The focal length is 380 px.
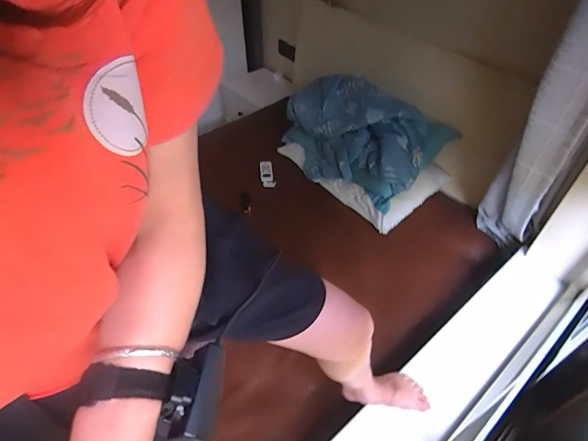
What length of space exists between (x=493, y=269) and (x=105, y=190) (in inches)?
60.25

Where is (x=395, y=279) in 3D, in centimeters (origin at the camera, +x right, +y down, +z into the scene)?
(44.8, 26.0, 165.9)

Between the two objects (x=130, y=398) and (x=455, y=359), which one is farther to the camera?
(x=455, y=359)

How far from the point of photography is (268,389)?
1.188 metres

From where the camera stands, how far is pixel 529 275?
130.7cm

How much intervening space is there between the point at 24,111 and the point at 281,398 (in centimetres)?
116.7

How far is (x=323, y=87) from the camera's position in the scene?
1.765 meters

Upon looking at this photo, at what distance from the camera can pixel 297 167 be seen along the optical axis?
6.224 ft

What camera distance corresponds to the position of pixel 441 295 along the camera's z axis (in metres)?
1.594

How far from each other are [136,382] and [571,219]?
1466mm

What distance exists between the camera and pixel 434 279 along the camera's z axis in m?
1.648

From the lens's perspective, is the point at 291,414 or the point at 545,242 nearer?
the point at 291,414

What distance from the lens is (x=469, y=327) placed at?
144.1 cm

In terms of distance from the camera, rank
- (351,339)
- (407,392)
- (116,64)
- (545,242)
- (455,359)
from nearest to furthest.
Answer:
(116,64), (351,339), (407,392), (545,242), (455,359)

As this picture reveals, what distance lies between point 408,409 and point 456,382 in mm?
571

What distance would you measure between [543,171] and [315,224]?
0.954 m

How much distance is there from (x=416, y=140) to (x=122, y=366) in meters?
1.486

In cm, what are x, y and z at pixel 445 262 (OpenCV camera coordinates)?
(66.7, 18.3, 163.9)

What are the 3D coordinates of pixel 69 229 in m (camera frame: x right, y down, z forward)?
(-0.121, 0.005, 0.213)

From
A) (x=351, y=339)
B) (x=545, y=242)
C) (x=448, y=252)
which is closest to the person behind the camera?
(x=351, y=339)

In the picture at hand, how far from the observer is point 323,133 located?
1.790 meters

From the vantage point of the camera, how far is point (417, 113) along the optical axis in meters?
1.585

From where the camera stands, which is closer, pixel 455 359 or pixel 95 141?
pixel 95 141
